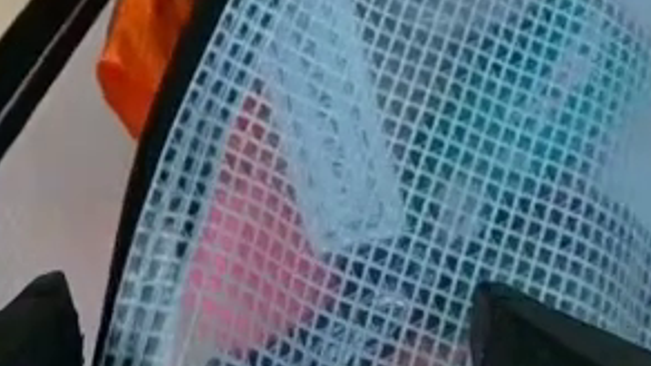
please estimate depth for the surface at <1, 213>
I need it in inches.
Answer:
8.2
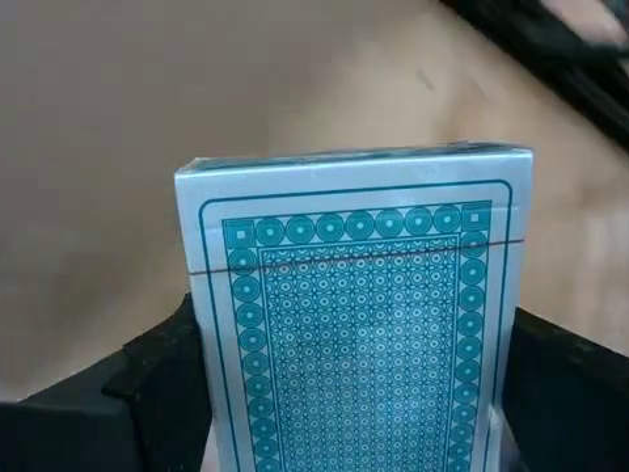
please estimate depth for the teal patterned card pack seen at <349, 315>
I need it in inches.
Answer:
3.4
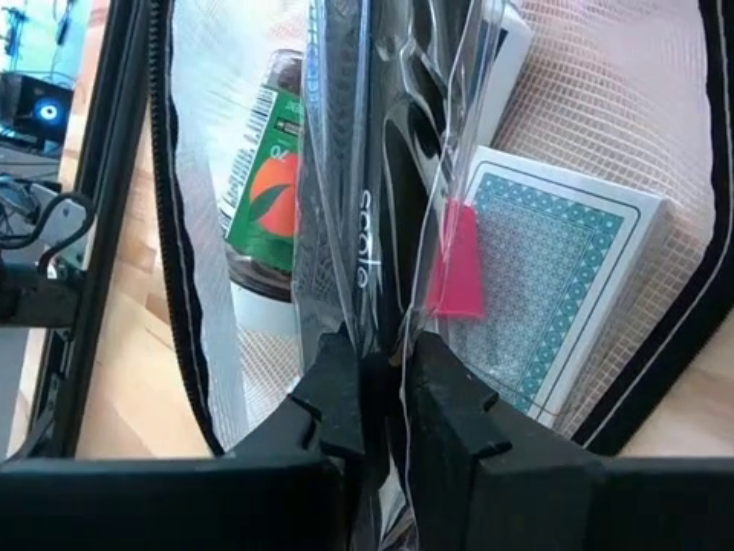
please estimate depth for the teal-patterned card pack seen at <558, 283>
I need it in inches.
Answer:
7.3
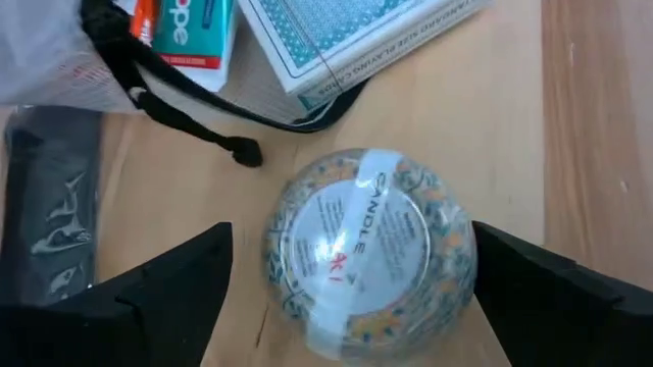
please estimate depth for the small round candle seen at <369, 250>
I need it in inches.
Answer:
3.5
